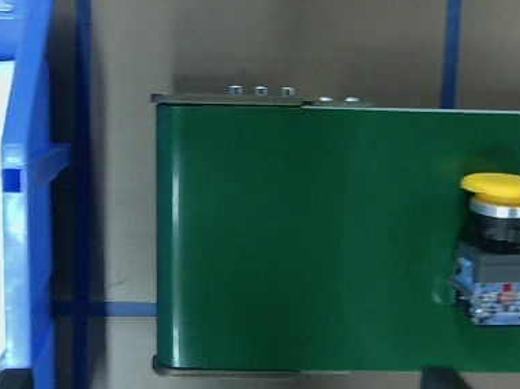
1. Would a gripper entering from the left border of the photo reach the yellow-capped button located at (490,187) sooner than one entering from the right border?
no
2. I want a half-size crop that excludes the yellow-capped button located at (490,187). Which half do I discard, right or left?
right
